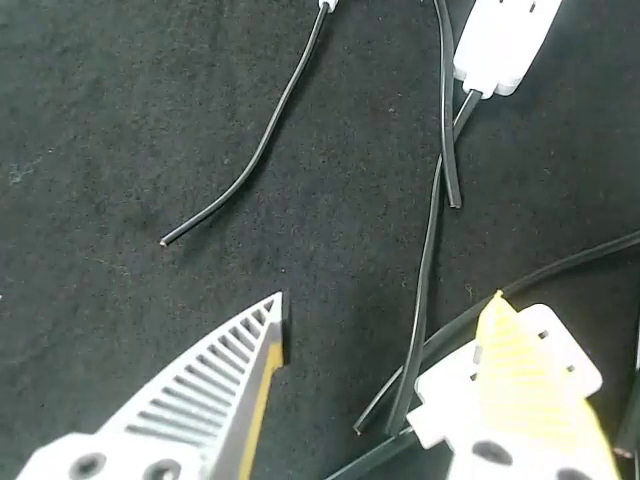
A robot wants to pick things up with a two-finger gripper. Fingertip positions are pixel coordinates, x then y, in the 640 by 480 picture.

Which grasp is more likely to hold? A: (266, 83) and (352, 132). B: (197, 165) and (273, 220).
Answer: B

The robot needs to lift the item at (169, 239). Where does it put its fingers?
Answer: [[210, 174], [262, 209]]

